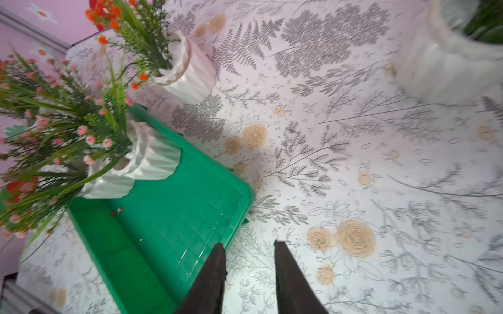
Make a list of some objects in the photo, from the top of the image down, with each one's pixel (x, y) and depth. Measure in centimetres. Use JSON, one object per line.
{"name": "white flower pot", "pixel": [191, 78], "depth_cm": 28.7}
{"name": "white flower pot", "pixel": [152, 156], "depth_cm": 28.1}
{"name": "white flower pot", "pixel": [109, 185], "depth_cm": 32.9}
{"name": "green plastic tray", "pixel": [148, 245], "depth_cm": 33.0}

